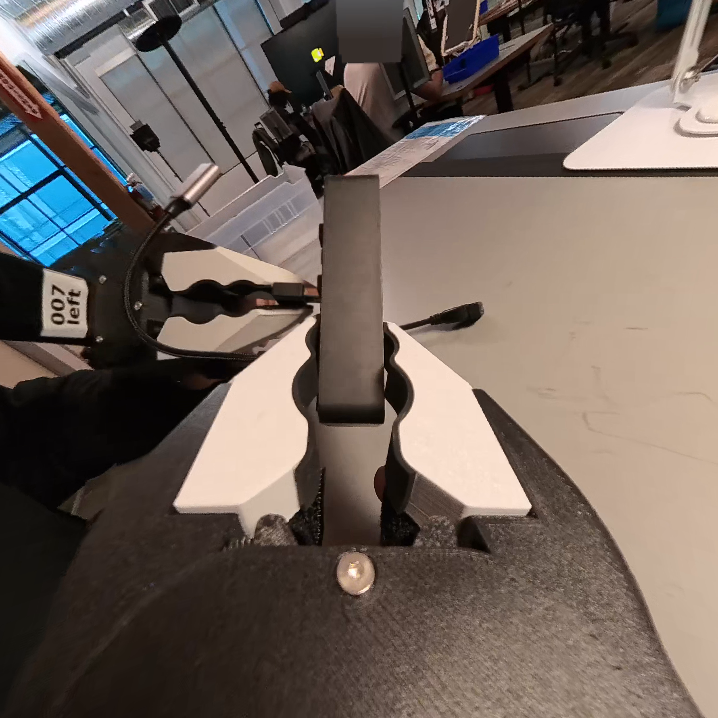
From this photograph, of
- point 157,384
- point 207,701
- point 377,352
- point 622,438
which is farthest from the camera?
point 157,384

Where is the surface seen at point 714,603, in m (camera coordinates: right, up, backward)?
(0.120, -0.082, -0.114)

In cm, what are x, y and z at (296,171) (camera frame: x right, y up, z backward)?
(-11.2, 33.5, -56.5)

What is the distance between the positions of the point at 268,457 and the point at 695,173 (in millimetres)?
369

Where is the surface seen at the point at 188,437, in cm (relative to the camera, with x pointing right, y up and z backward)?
(-4.1, -1.8, -7.8)

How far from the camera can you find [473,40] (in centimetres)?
209.8

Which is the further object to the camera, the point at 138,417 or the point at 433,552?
the point at 138,417

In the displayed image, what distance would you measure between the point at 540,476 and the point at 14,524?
393 mm

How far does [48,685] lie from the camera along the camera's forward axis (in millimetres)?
43

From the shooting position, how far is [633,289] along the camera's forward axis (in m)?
0.207

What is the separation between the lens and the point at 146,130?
14.174 feet

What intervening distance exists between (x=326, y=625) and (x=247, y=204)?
76.9cm

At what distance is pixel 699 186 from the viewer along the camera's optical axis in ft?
0.780

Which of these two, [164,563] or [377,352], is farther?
[377,352]

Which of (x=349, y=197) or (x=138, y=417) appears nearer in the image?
(x=349, y=197)

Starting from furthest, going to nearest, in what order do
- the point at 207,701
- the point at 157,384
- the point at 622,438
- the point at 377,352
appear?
the point at 157,384 → the point at 622,438 → the point at 377,352 → the point at 207,701

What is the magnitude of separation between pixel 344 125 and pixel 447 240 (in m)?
2.093

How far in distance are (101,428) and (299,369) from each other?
0.338 metres

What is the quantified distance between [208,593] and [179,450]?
0.035 metres

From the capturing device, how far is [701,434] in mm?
145

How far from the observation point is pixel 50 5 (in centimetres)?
316.4

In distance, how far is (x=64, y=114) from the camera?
394.7 centimetres

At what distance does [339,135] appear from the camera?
2.054 metres
